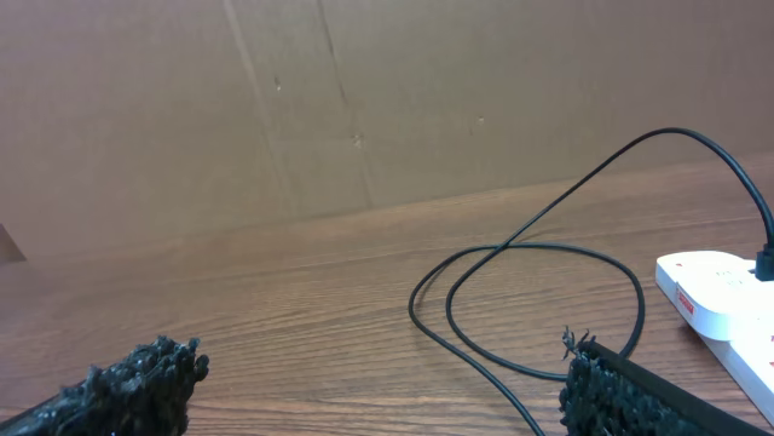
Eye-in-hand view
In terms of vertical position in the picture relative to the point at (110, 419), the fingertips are further up.
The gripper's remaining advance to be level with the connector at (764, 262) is 14.4 centimetres.
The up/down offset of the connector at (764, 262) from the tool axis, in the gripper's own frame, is 5.9 centimetres down.
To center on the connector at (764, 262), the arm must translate right.
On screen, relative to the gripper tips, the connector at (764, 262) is higher.
